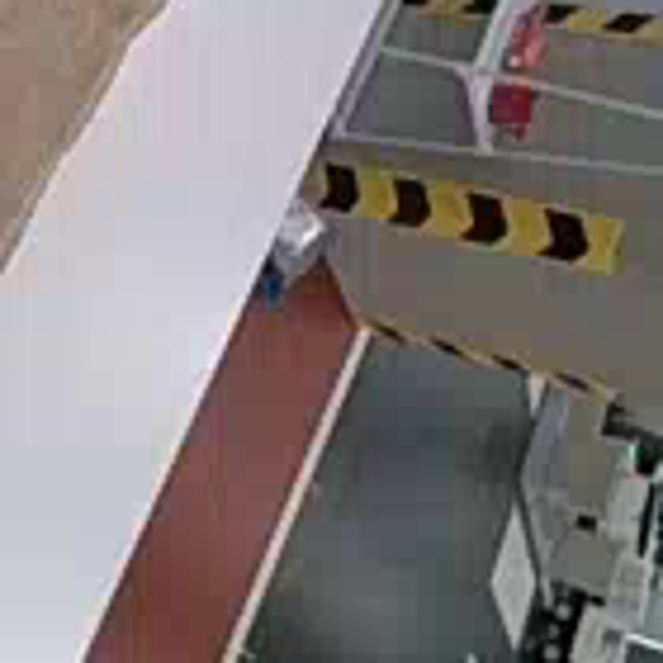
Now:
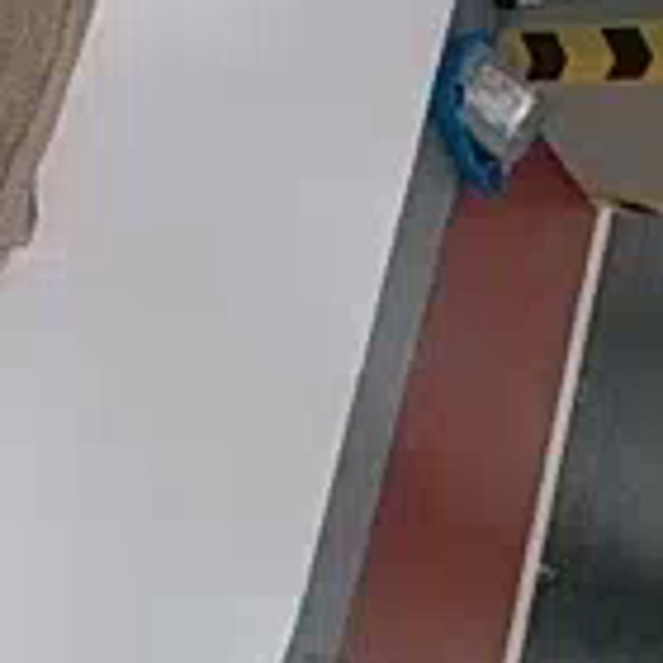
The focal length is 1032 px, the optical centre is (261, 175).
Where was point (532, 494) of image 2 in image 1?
[249, 582]
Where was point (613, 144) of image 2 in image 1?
[383, 277]
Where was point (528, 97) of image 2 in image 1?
[318, 222]
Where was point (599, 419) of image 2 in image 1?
[322, 519]
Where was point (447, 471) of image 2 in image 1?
[177, 549]
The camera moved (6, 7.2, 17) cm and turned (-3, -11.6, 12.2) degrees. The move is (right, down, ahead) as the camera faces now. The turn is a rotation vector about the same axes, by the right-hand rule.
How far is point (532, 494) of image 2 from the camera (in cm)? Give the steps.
In image 1: (249, 582)
Lens distortion: small
Corrected for the turn = (249, 582) rotated by (3, 11.6, -12.2) degrees = (539, 502)
Disparity in y = 502 - 494 = 8 px, too small to triangulate
Depth by eye ~ 276.4 cm
